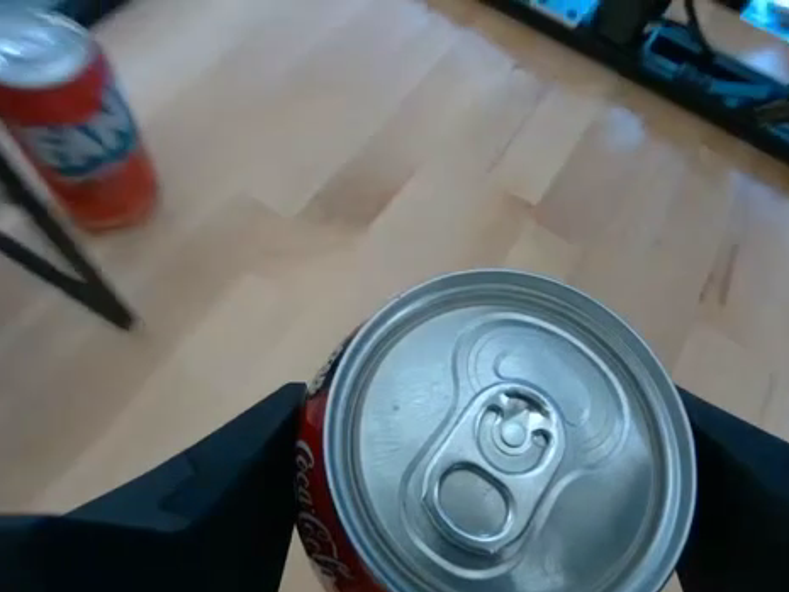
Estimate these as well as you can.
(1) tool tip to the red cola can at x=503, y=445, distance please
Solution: That's about 3.1 centimetres.
